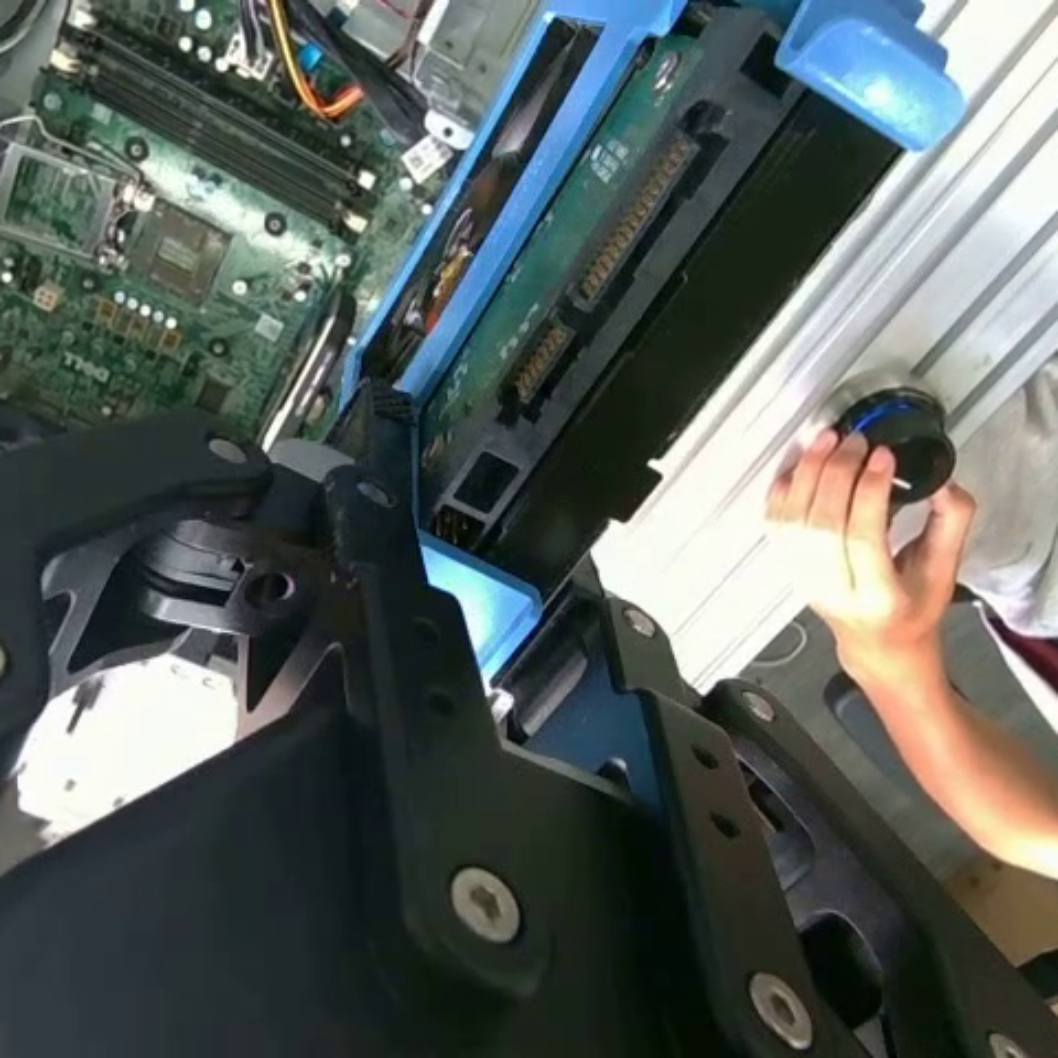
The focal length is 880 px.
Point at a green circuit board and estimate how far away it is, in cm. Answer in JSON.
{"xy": [510, 336], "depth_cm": 12.7}
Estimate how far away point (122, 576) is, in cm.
10.3
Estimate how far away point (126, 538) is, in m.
0.093
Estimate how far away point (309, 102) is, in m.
0.381
